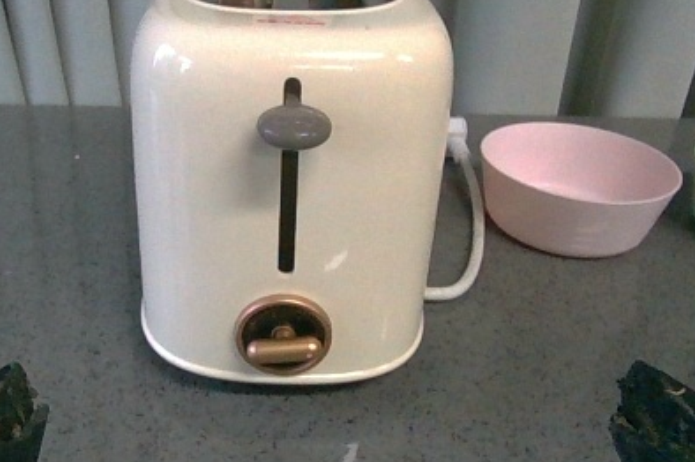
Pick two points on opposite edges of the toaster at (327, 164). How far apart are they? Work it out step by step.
True span ≈ 11.6 cm
Edge pixels: (134, 164), (441, 164)
Apparent span = 441 - 134 = 307 px
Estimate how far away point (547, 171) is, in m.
0.483
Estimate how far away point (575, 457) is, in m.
0.283
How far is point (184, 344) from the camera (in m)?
0.295
